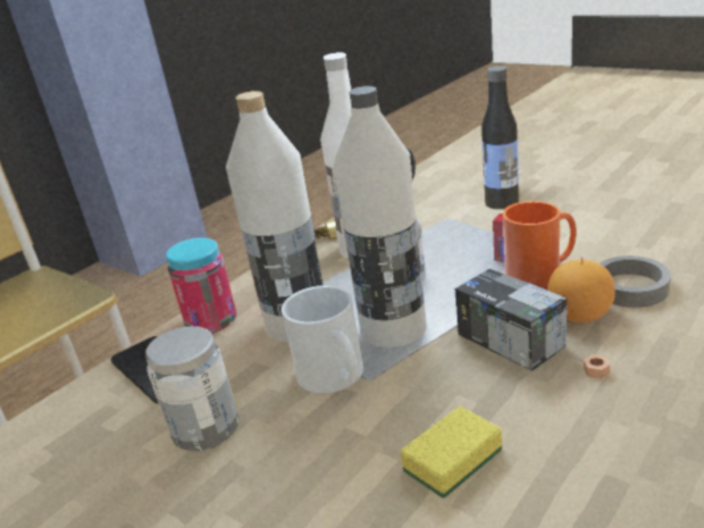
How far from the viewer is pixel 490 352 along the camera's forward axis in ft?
2.80

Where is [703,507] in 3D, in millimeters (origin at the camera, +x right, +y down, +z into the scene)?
(310, 215, 606)

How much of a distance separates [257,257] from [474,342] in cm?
28.7

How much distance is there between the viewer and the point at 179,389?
0.73m

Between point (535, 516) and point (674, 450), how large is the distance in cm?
16.1

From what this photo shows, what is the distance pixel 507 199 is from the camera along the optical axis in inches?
47.07

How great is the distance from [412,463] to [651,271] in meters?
0.47

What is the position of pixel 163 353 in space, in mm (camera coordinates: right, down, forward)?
(-191, 92, 733)

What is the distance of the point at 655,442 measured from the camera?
26.87 inches

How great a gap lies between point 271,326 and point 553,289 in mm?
362

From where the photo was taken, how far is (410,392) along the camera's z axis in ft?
2.65

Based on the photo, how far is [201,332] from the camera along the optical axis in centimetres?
75.9

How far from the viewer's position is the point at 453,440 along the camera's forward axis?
2.256ft

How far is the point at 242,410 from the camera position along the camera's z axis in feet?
2.70

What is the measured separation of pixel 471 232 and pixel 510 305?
1.128 ft

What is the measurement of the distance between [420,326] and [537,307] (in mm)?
160

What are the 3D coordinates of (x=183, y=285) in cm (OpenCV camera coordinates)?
(-22.0, 2.8, 94.4)

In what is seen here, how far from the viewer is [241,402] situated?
0.84 m
